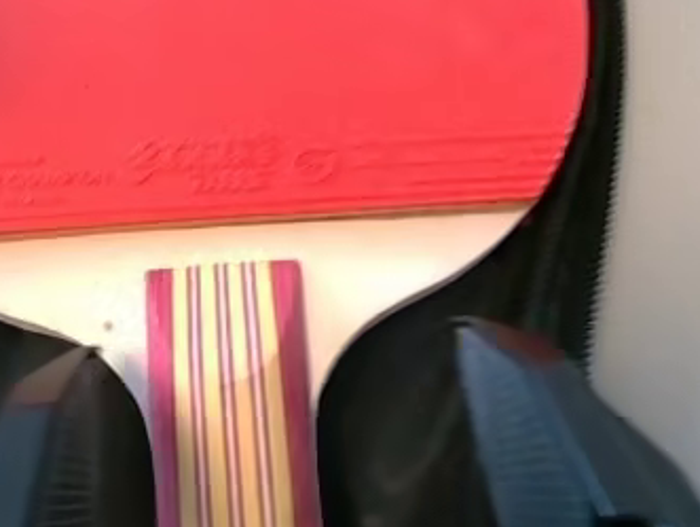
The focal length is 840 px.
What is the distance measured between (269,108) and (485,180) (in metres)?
0.04

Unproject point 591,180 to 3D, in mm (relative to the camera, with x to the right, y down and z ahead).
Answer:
(44, -15, 158)

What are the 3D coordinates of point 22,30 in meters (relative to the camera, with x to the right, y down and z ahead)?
(-0.064, -0.045, 0.159)

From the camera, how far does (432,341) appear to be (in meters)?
0.14

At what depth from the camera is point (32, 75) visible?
0.512 ft

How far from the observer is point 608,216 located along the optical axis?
15.8 cm

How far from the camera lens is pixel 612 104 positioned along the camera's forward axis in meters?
0.16

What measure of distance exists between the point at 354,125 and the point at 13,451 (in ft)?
0.28

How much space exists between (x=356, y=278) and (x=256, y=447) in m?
0.03

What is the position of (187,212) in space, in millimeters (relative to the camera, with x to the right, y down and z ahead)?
(-29, -9, 148)

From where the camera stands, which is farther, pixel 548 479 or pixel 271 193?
pixel 271 193

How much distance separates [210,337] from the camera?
0.14 metres

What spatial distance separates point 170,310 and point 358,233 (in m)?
0.04

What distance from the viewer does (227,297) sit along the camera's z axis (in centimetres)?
14.4

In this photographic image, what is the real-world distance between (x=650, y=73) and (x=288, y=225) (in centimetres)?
7.8

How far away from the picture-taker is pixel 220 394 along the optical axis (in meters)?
0.14

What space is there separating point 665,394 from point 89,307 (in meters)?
0.10

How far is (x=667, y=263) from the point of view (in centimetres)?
15.9

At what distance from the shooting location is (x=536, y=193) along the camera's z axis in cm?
15.1
